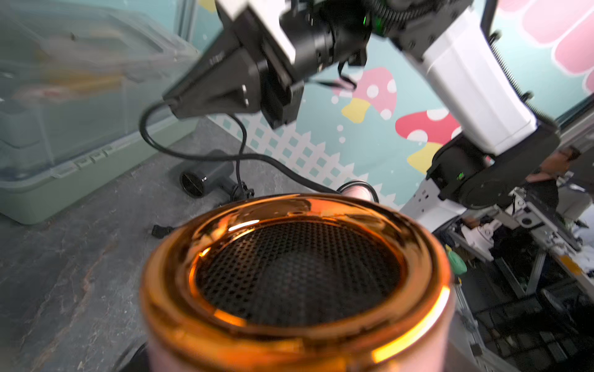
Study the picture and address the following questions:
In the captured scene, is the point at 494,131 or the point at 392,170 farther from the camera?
the point at 392,170

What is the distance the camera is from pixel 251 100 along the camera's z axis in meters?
0.193

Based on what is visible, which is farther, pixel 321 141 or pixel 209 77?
pixel 321 141

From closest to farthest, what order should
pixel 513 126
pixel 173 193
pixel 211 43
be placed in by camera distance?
1. pixel 211 43
2. pixel 513 126
3. pixel 173 193

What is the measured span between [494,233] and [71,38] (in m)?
1.659

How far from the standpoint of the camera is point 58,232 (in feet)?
1.059

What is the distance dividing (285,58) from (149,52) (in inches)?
15.24

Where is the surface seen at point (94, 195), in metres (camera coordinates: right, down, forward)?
(-0.379, 0.026, 0.382)

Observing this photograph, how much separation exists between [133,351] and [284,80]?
14.93 inches

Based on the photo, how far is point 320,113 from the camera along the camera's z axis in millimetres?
661

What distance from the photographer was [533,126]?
0.818ft

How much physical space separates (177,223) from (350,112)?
534 mm

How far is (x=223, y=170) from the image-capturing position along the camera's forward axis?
19.98 inches

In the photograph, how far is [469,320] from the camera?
67.9 cm

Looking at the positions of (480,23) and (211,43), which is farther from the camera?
(480,23)

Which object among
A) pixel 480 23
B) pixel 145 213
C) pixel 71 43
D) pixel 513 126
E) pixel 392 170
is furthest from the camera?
pixel 392 170

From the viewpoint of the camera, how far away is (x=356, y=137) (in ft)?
2.182

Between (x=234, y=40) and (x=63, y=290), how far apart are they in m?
0.386

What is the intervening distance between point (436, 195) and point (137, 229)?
1.732ft

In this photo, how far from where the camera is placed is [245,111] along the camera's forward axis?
0.204m

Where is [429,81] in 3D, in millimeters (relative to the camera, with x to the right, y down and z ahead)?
(142, -102, 228)

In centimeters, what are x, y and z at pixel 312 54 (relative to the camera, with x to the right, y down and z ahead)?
(1.2, -10.8, 19.1)

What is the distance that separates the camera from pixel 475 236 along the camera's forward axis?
3.664 ft
